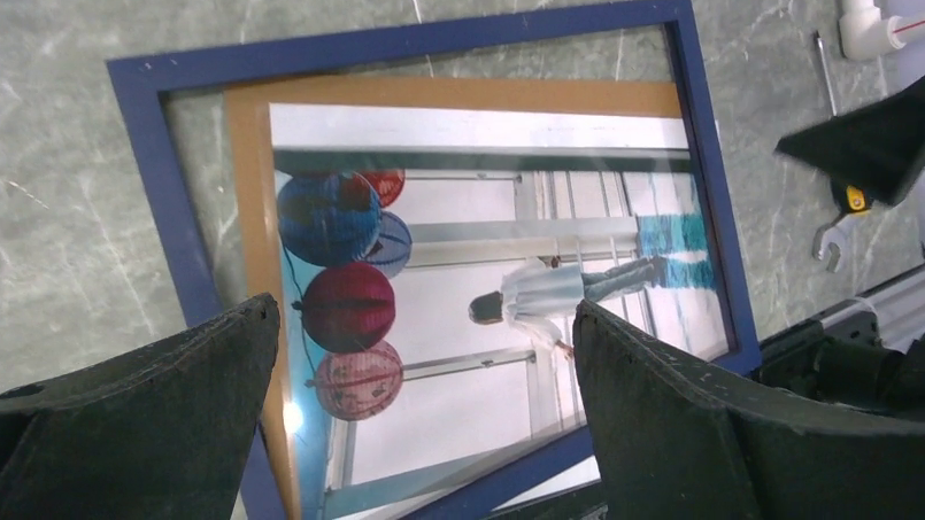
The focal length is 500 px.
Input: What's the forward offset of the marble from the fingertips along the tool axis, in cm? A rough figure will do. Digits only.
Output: 7
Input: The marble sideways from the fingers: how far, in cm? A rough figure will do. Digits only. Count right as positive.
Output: -20
